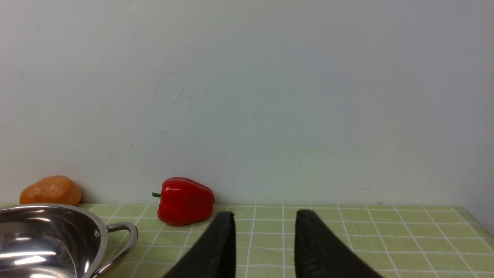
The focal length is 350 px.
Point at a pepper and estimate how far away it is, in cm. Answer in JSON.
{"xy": [187, 198], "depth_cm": 54.9}
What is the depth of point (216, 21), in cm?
52.4
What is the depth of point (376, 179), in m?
0.604
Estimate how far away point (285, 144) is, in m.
0.589
